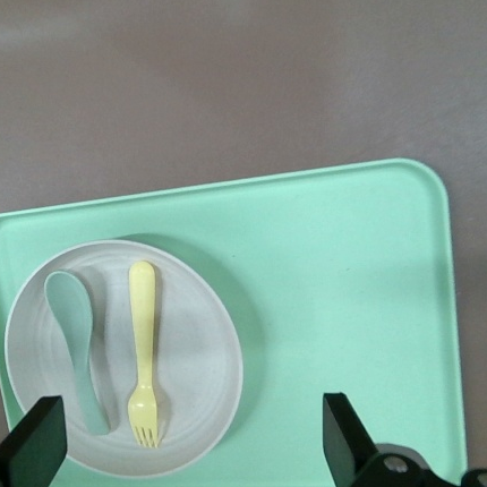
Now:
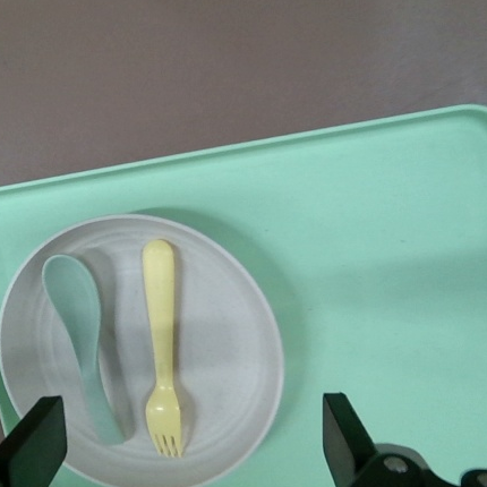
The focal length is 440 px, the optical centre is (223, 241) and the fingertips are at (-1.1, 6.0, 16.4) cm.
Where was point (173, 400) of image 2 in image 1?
[151, 398]
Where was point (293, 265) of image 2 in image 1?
[255, 286]
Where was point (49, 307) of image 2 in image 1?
[49, 314]
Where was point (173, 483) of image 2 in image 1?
[150, 469]
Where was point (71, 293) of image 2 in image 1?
[68, 304]
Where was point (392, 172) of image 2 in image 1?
[339, 211]
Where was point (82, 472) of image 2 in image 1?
[73, 458]
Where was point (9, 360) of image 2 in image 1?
[14, 358]
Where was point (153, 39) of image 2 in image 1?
[143, 93]
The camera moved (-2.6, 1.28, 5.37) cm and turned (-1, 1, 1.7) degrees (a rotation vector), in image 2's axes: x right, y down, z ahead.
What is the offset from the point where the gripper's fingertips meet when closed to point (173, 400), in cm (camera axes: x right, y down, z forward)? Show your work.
Same point in image 1: (151, 398)
Lens distortion: small
Without the rotation = (151, 398) rotated by (1, -1, -1.7) degrees = (148, 392)
Disparity in x = 148 − 173 = -25 px
Pixels from centre = 148 − 223 = -75 px
Depth = (focal length × move right − pixels from centre × move ahead) ÷ disparity = (440 × (-2.6) − (-75) × 5.37) ÷ (-25) = (-1144 − (-402.75)) ÷ (-25) = -741.25 ÷ (-25) = 29.6 cm
Right of the camera = (x − centre x) × depth ÷ focal length = (173 − 223) × 29.6 ÷ 440 = -3.4 cm
Down from the camera = (y − centre y) × depth ÷ focal length = (400 − 241) × 29.6 ÷ 440 = 10.7 cm
From the fingertips = (right, down, depth) − fingertips = (-3.4, 10.7, 29.6) − (-1.1, 6.0, 16.4) = (-2.3, 4.7, 13.2) cm
If I closed now, would that point be between the fingertips? no
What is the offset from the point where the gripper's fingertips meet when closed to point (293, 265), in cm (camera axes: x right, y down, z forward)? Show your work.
Same point in image 1: (255, 286)
Lens distortion: small
Without the rotation = (255, 286) rotated by (1, -1, -1.7) degrees = (248, 277)
Disparity in x = 248 − 293 = -45 px
Pixels from centre = 248 − 223 = 25 px
Depth = (focal length × move right − pixels from centre × move ahead) ÷ disparity = (440 × (-2.6) − 25 × 5.37) ÷ (-45) = (-1144 − 134.25) ÷ (-45) = -1278.25 ÷ (-45) = 28.4 cm
Right of the camera = (x − centre x) × depth ÷ focal length = (293 − 223) × 28.4 ÷ 440 = 4.5 cm
Down from the camera = (y − centre y) × depth ÷ focal length = (265 − 241) × 28.4 ÷ 440 = 1.5 cm
From the fingertips = (right, down, depth) − fingertips = (4.5, 1.5, 28.4) − (-1.1, 6.0, 16.4) = (5.6, -4.5, 12.0) cm
If I closed now, would that point be between the fingertips? no
